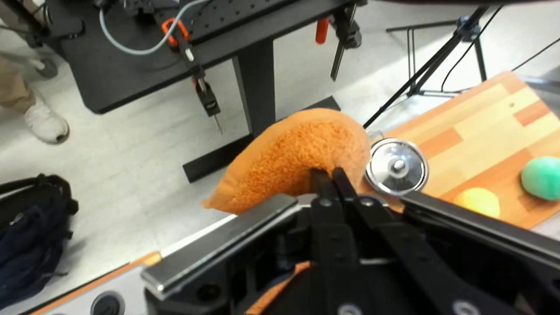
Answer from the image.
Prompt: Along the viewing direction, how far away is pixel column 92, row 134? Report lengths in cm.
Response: 116cm

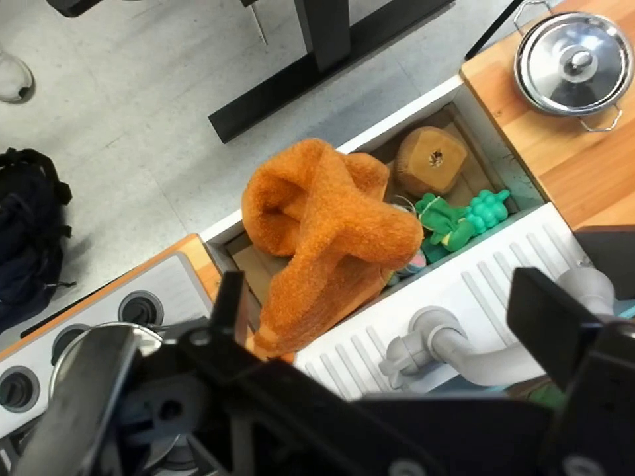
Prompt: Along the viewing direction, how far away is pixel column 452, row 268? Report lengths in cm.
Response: 47cm

